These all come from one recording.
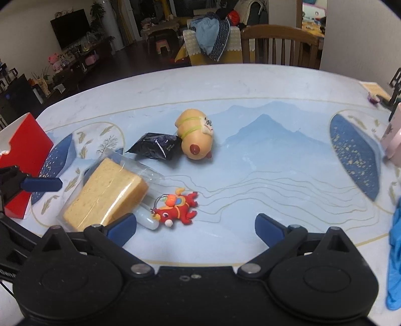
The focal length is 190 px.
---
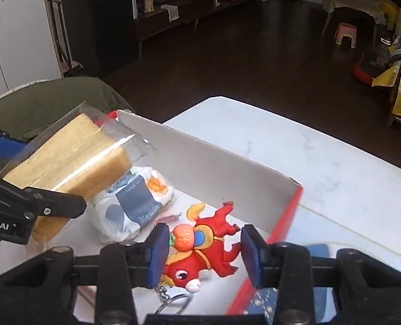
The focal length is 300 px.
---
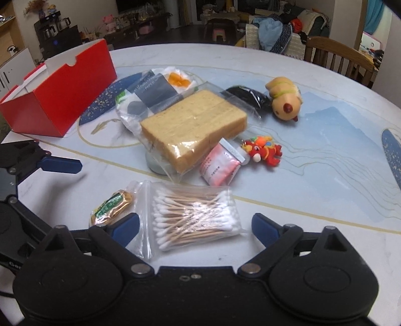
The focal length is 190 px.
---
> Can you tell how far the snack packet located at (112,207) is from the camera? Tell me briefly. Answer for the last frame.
6.6 inches from the camera.
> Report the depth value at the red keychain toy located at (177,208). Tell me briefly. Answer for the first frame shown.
Approximately 7.9 inches.
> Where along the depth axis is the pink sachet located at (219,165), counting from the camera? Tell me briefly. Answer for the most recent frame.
Maybe 6.8 inches.
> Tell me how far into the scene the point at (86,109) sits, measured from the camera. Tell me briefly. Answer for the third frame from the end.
Its depth is about 16.2 inches.
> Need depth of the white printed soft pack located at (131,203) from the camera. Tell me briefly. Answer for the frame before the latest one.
Around 14.5 inches.
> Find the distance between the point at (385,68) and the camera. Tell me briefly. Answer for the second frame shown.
I'd say 81.3 inches.
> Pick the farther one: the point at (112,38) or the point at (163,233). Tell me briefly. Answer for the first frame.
I think the point at (112,38).
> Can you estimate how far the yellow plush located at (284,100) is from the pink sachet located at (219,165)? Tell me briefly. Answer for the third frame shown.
roughly 5.5 inches
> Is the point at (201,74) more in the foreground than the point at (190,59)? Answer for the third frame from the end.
yes
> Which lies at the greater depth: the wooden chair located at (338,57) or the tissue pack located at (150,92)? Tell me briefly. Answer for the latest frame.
The wooden chair, I'd say.
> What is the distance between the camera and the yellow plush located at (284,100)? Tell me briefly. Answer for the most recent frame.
Somewhere near 8.5 inches.
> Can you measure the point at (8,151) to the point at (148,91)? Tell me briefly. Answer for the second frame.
Estimated: 73.2 inches.
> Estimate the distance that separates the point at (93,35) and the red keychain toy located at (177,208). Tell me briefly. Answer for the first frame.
About 169.3 inches apart.
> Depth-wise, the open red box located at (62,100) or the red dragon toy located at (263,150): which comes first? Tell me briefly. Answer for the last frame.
Closer: the red dragon toy
